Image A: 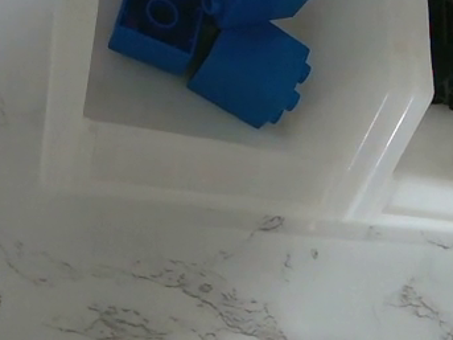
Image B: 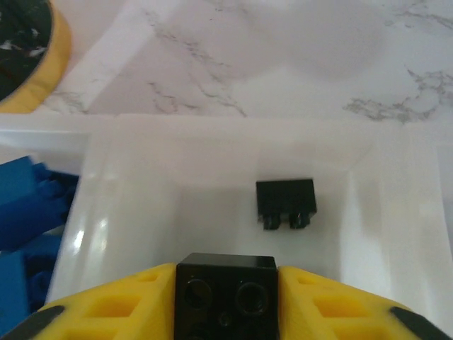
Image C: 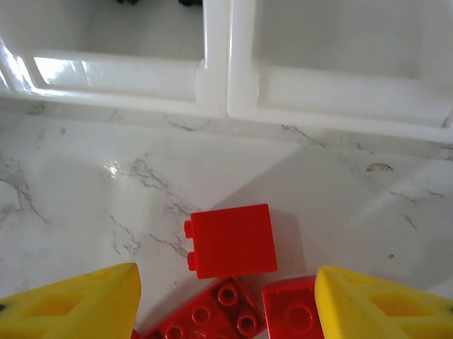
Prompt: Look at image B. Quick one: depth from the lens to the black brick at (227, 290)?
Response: From where the picture was taken, the black brick at (227, 290) is about 0.084 m away.

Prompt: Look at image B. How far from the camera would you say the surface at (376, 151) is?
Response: The image puts the surface at (376, 151) at a depth of 0.109 m.

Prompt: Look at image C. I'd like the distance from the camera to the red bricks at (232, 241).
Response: The camera's distance to the red bricks at (232, 241) comes out to 0.132 m.

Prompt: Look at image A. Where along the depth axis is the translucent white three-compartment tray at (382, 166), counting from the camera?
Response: The camera's distance to the translucent white three-compartment tray at (382, 166) comes out to 0.207 m.

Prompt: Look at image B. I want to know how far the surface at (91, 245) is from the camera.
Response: Relative to the camera, the surface at (91, 245) sits at a depth of 0.109 m.

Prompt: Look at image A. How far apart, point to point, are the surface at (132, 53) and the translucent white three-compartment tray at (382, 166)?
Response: The segment joining the surface at (132, 53) and the translucent white three-compartment tray at (382, 166) has a length of 0.114 m.

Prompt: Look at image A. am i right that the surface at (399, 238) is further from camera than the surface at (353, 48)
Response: yep

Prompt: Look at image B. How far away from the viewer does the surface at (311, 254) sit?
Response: Judging by eye, the surface at (311, 254) is 0.170 m from the camera.

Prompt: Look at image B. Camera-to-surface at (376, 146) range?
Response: The camera's distance to the surface at (376, 146) comes out to 0.110 m.

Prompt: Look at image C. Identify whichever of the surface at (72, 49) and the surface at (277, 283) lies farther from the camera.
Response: Between the surface at (72, 49) and the surface at (277, 283), the object deeper in the scene is the surface at (72, 49).

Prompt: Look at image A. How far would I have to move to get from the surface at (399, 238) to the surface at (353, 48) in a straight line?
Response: Measured in 3D, the distance from the surface at (399, 238) to the surface at (353, 48) is 0.112 m.

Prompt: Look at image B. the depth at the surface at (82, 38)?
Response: From the lens, the surface at (82, 38) is about 0.252 m away.

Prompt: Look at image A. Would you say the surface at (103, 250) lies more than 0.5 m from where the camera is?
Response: nope

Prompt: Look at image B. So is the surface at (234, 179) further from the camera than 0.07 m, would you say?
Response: yep

